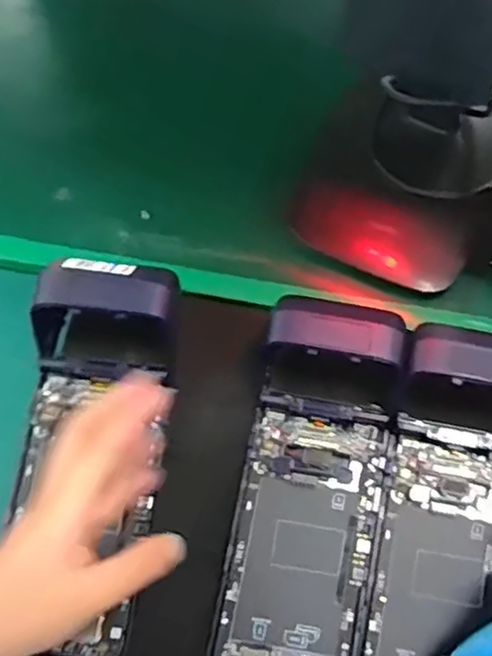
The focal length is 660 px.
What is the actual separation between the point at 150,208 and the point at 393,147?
170 millimetres

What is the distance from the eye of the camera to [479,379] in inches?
13.98

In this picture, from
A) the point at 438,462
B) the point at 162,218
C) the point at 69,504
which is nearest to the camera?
the point at 69,504

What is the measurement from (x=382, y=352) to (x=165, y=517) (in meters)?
0.17

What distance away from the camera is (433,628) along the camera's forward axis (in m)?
0.34

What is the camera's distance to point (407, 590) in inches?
13.82

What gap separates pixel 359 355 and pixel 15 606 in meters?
0.21

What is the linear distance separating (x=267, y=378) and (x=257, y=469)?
5.6 centimetres

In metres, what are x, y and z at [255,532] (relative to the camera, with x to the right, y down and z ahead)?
(0.005, 0.117, 0.369)

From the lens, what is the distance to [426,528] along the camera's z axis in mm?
361

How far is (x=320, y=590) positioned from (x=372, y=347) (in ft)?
0.46

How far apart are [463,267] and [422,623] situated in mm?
220

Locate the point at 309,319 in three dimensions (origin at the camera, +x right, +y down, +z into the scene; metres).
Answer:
(0.037, -0.004, 0.381)

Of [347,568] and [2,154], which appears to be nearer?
[347,568]

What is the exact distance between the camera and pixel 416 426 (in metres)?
0.38

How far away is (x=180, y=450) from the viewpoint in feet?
1.35

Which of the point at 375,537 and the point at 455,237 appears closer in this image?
the point at 375,537

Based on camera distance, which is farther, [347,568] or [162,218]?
[162,218]

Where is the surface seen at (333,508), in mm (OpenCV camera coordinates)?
(50, 104, 370)

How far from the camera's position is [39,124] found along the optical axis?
1.650ft

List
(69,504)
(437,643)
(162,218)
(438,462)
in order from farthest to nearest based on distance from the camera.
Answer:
(162,218)
(438,462)
(437,643)
(69,504)

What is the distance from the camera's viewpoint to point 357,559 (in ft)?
1.18

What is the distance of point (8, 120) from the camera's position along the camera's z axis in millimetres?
498
